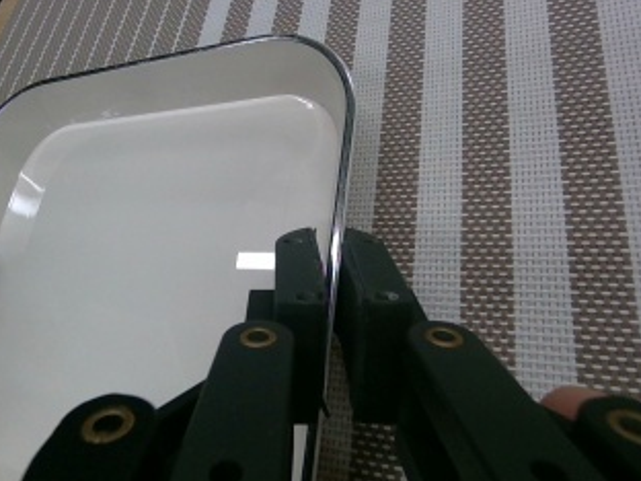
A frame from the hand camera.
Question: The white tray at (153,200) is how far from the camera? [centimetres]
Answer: Roughly 14.1 centimetres.

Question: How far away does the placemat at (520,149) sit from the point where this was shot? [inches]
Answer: 4.5 inches from the camera.

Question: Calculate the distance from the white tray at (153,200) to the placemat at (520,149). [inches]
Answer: Best guess: 4.2 inches.

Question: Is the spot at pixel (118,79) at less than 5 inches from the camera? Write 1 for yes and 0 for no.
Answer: 0

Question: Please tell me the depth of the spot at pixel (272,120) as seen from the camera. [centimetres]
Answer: The spot at pixel (272,120) sits about 13.4 centimetres away.

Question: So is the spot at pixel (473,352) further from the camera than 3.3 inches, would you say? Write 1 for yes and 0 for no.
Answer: 0

